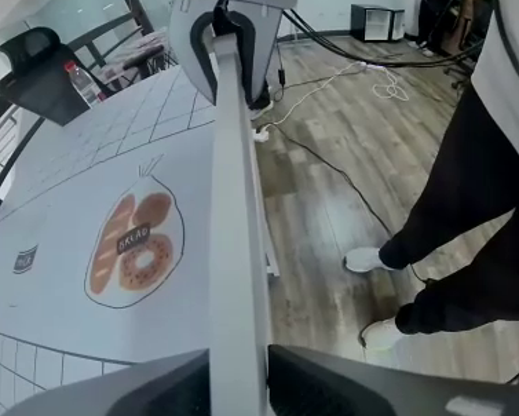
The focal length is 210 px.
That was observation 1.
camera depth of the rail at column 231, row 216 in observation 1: 11.2 cm
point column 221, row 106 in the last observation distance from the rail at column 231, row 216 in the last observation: 10.4 cm
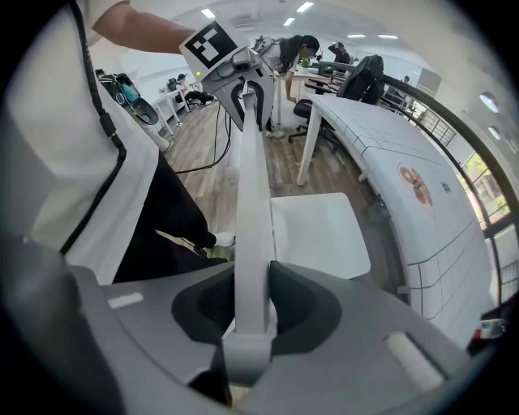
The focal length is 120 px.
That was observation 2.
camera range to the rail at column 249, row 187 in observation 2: 11.3 cm
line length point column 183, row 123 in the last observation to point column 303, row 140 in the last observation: 288.2 cm
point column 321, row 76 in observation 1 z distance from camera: 191.0 cm
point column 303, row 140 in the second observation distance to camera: 151.5 cm
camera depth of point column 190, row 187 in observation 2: 125.1 cm
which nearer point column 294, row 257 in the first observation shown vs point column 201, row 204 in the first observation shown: point column 201, row 204 in the first observation shown
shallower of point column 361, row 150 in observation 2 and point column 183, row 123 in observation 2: point column 361, row 150 in observation 2
